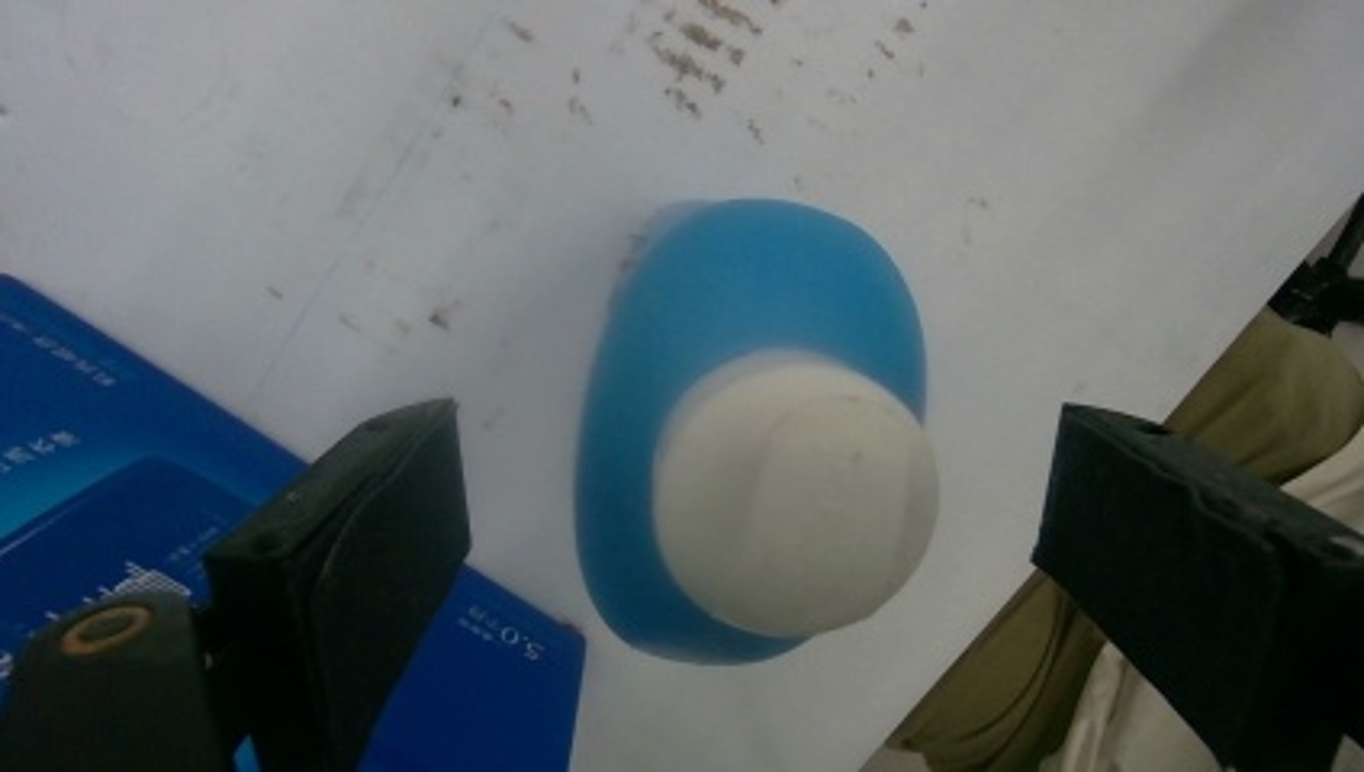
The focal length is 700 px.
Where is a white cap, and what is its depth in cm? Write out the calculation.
Pixel: (792, 461)
Opposite edges: (654, 495), (934, 495)
Span in the image = 934 - 654 = 280 px
Physical span ~ 3.0 cm
Distance from the camera = focal length * physical span / span in the image = 700 * 3.0 / 280 = 7.5 cm
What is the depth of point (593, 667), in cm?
29.0
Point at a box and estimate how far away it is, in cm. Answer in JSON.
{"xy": [133, 471], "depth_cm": 20.1}
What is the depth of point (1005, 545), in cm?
29.2
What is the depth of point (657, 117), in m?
0.245
